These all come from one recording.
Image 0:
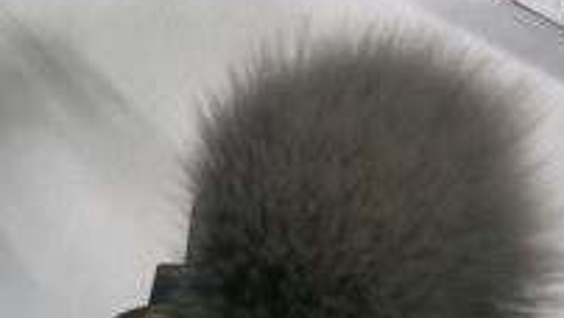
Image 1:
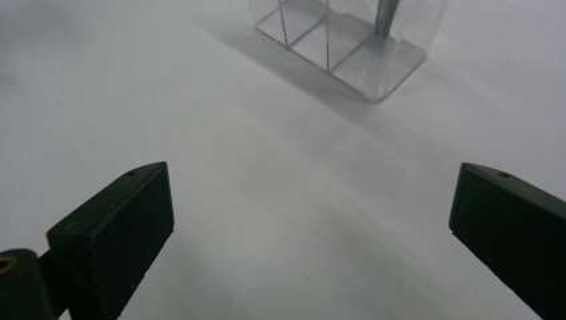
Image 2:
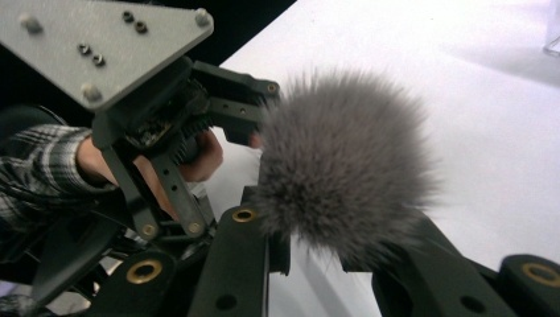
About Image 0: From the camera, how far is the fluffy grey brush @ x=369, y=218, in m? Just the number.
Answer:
0.064
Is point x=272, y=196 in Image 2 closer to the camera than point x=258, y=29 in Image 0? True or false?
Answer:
true
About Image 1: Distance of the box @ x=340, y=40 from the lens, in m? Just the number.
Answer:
0.172
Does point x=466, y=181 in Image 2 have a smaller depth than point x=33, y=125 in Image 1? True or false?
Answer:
true
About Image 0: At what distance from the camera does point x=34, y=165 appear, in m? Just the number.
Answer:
0.285
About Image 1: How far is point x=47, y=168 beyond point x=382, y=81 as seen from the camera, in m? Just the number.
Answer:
0.038
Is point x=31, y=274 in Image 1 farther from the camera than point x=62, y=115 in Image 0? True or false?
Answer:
false
